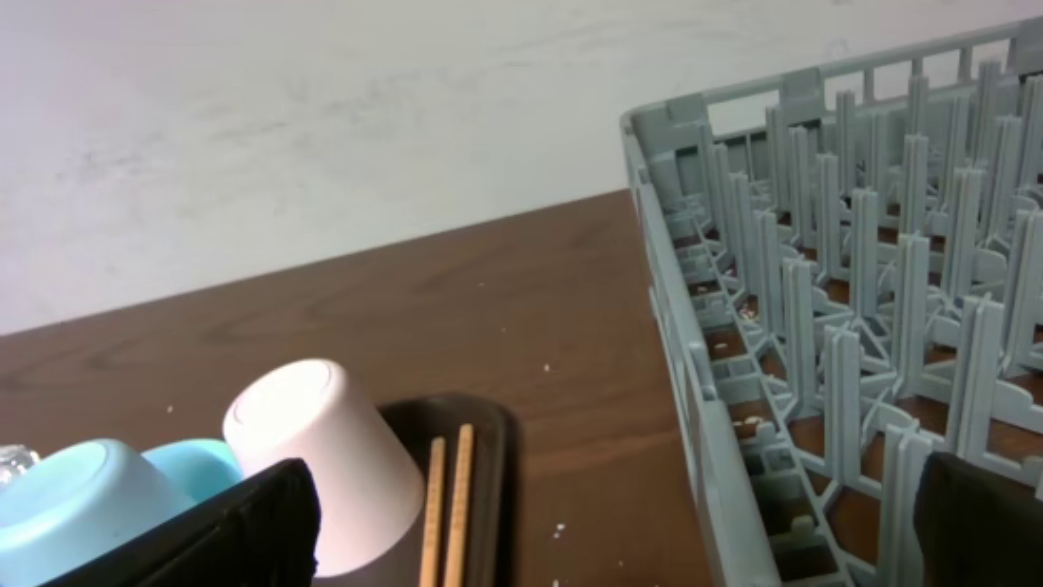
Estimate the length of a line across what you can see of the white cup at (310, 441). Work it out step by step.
True size ≈ 10.1 cm
Edges: (264, 377), (389, 550)
Size in the image = √((389 − 264)² + (550 − 377)²) = 213 px
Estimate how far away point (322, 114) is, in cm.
55.6
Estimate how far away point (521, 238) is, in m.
0.57
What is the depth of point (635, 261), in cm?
49.3
